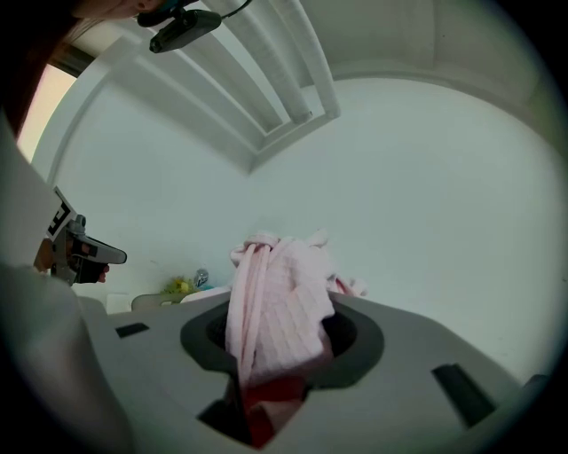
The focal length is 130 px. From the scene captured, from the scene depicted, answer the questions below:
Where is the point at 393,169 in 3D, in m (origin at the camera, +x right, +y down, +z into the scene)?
(0.448, -0.225, 0.440)

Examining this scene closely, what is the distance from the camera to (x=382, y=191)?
0.452m

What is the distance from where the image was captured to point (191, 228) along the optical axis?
1.996 feet

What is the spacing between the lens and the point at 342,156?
0.559 m

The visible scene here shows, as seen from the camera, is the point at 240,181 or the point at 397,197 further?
the point at 240,181

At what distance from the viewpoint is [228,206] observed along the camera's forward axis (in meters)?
0.770

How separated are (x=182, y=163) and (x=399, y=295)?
103.8cm

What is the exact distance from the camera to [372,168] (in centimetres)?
48.4

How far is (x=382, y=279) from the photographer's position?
0.391m

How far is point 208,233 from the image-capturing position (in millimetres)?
692

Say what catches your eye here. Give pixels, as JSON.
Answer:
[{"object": "cloth", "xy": [275, 310]}]

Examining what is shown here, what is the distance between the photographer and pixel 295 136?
72.2 centimetres

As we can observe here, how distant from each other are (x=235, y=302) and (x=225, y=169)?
0.788 metres

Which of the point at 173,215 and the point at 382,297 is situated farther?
the point at 173,215

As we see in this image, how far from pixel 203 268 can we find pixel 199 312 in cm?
78.1

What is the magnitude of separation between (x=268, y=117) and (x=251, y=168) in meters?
0.389

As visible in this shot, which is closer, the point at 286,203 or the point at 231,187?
the point at 286,203

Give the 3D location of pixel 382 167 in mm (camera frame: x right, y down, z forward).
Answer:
(412, -240, 463)
